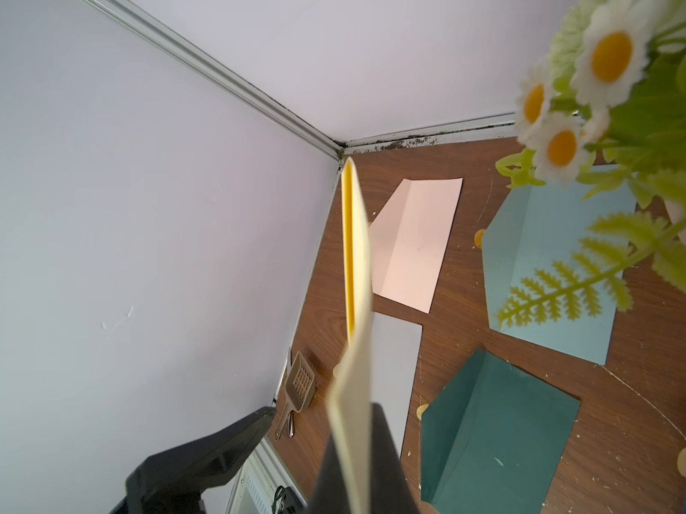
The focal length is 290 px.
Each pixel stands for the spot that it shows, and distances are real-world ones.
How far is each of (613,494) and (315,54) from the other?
0.625 m

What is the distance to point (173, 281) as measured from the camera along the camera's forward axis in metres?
0.607

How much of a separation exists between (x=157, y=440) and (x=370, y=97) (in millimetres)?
801

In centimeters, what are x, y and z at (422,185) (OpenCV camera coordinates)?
(16.0, -13.5, 58.0)

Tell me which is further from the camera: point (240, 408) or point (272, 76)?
point (240, 408)

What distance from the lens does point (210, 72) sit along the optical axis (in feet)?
1.790

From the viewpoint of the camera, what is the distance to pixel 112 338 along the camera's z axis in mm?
555

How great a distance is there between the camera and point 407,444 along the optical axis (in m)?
0.447

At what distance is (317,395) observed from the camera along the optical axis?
61.5cm

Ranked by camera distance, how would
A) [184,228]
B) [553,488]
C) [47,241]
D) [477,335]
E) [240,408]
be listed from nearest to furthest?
1. [553,488]
2. [477,335]
3. [47,241]
4. [184,228]
5. [240,408]

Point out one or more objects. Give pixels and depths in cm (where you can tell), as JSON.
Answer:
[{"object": "small scoop", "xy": [299, 386], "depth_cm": 65.2}, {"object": "envelope", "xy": [356, 266]}]

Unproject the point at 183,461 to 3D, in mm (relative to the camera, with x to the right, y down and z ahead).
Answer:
(-102, 122, 184)

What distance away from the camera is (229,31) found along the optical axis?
44.4 centimetres

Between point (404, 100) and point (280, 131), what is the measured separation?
0.334 m

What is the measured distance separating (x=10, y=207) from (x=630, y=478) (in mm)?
863

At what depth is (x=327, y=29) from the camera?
15.34 inches

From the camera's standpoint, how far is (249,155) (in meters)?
0.666

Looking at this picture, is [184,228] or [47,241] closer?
[47,241]
